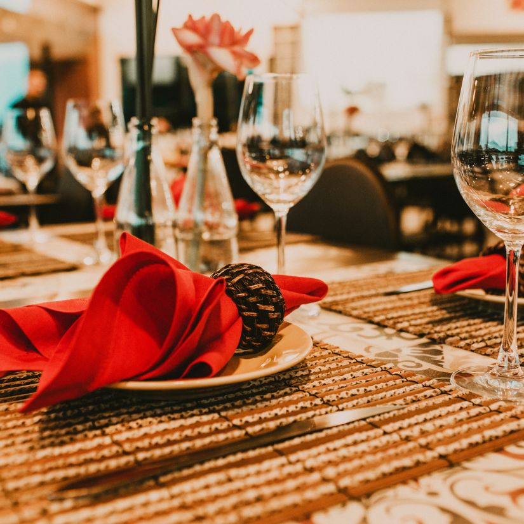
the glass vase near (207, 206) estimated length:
14.6 centimeters.
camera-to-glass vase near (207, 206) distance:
101.1 centimeters.
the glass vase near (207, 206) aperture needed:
5.3 centimeters.
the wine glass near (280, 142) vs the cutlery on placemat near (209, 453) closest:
The cutlery on placemat.
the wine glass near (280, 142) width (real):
7.3 centimeters.
